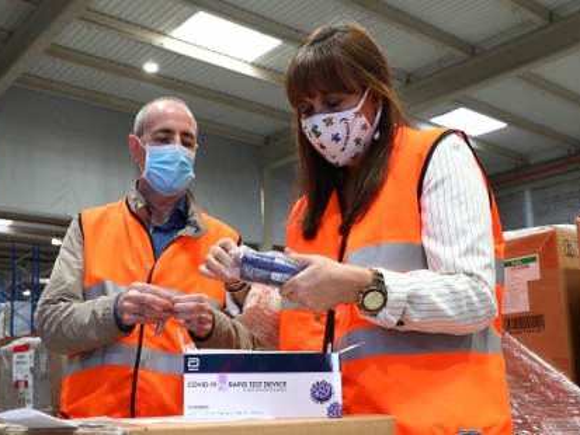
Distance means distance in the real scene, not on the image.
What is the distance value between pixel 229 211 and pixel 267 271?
10.6m

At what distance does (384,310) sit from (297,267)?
16 centimetres

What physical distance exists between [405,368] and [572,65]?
986cm

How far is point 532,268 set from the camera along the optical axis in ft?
7.94

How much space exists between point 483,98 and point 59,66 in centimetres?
597

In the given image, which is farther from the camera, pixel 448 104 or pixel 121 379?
pixel 448 104

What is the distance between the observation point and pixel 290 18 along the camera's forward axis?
860cm

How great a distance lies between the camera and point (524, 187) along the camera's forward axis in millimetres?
14372

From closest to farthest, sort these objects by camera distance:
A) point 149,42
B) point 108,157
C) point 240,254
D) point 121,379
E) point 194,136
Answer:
point 240,254 < point 121,379 < point 194,136 < point 149,42 < point 108,157

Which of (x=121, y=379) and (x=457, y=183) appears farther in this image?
(x=121, y=379)

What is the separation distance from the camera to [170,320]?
2425mm

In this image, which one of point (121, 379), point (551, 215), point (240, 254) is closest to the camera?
point (240, 254)

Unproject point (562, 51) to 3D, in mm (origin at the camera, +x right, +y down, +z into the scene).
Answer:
(3056, -1870, 8759)

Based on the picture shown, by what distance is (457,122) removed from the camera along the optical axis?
11957mm

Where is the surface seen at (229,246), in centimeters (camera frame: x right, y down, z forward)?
(-13, 6, 161)

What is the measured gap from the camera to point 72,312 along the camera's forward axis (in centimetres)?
223

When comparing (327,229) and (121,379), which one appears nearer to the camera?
(327,229)

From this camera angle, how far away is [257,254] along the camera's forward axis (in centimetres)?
129

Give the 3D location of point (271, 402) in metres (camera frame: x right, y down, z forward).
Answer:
(-0.03, 0.28, 1.17)

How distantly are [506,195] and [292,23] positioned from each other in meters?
7.48

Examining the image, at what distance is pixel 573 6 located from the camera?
28.3 feet

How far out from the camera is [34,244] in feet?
47.9

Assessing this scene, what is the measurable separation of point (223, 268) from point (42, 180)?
926 centimetres
